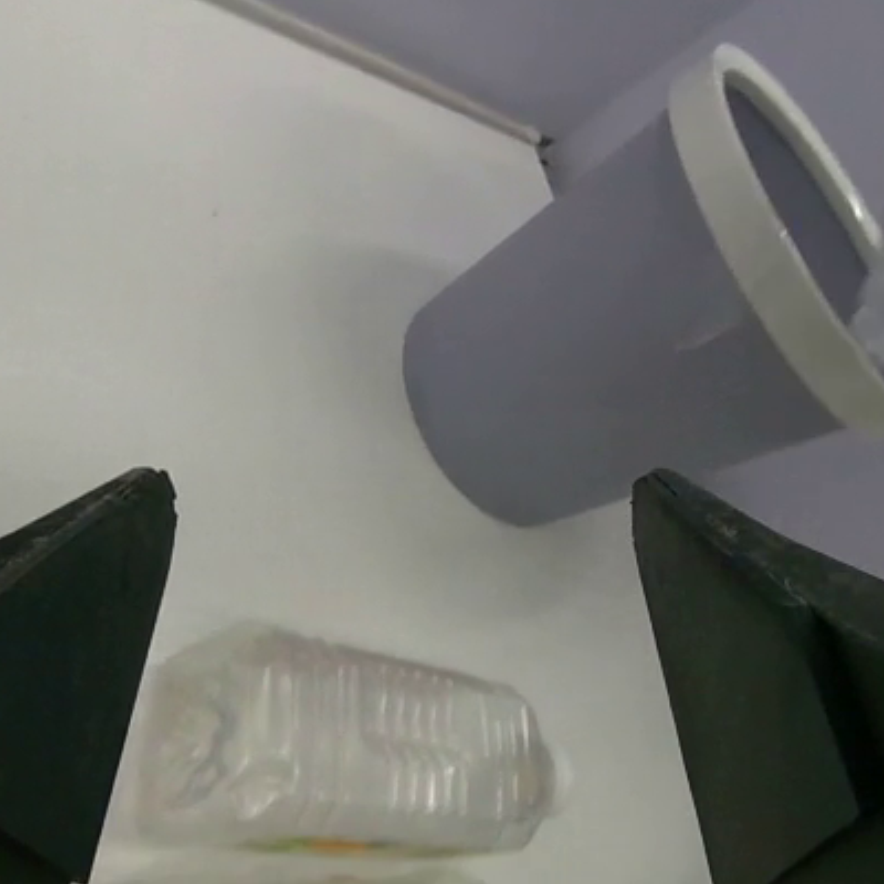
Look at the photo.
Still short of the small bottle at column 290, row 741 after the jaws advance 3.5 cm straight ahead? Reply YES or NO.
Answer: NO
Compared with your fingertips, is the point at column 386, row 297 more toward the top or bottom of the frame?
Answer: top
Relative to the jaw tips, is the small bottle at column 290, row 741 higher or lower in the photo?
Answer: lower
